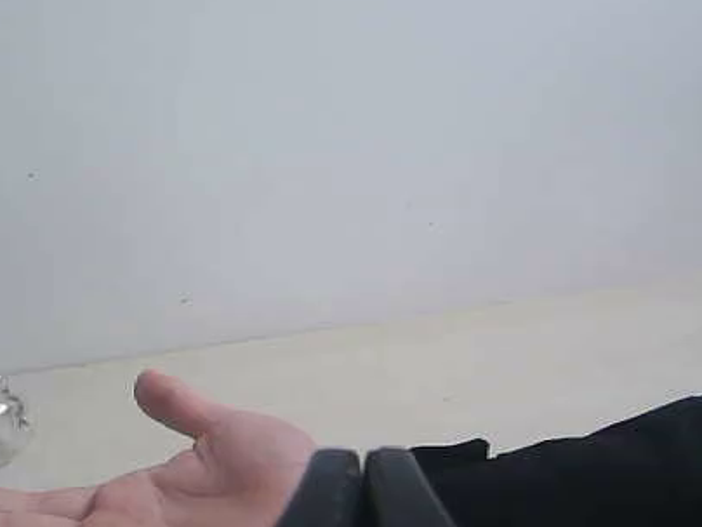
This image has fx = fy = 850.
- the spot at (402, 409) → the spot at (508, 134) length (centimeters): 22.5
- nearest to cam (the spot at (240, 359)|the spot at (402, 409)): spot at (402, 409)
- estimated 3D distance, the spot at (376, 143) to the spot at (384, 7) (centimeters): 9.7
